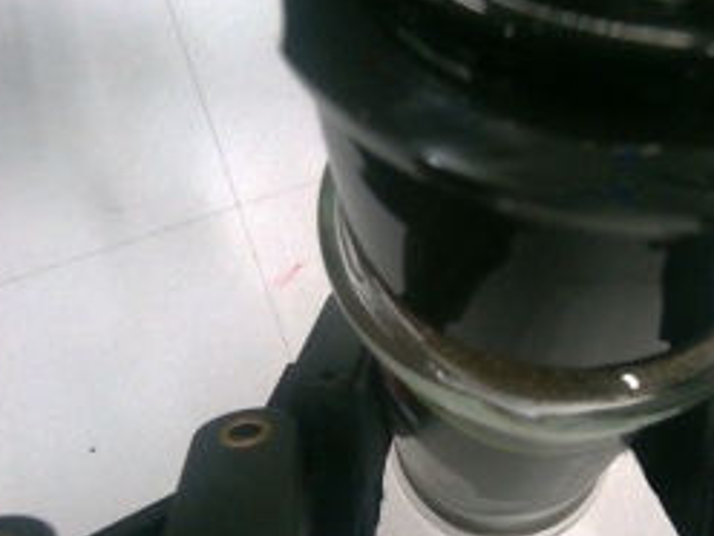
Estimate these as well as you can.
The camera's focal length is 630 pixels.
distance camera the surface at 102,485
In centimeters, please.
21.2 cm
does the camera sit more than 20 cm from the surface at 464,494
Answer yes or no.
no
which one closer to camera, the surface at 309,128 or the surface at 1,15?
the surface at 309,128
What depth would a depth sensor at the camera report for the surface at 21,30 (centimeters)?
33.9 cm
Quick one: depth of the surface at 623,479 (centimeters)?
18.8 cm
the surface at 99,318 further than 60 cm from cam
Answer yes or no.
no
